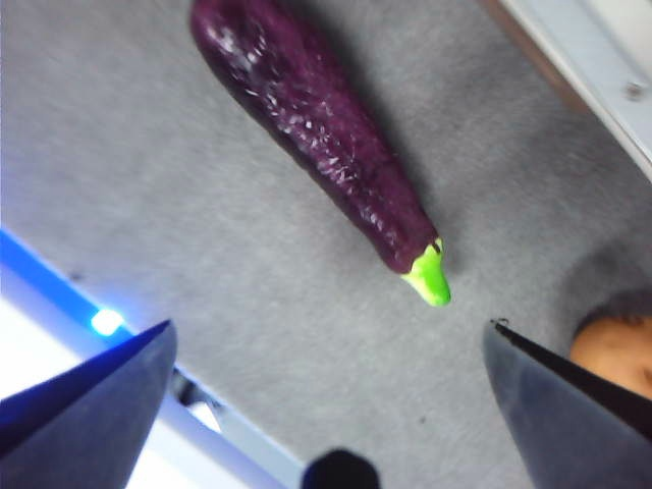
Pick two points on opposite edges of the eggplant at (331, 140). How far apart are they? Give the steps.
Actual size ≈ 3.8 cm
Edge pixels: (303, 167), (366, 109)
Size in pixels = √((366 − 303)² + (167 − 109)²) = 86 px
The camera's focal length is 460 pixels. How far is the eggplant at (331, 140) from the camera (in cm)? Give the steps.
Distance = focal length × actual size / size in pixels = 460 × 3.8 / 86 = 20.3 cm
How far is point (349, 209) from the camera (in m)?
0.212
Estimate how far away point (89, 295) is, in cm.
24.6
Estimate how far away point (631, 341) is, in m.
0.217
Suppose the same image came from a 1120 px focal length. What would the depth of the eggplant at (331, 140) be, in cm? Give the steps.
Distance = focal length × actual size / size in pixels = 1120 × 3.8 / 86 = 49.5 cm
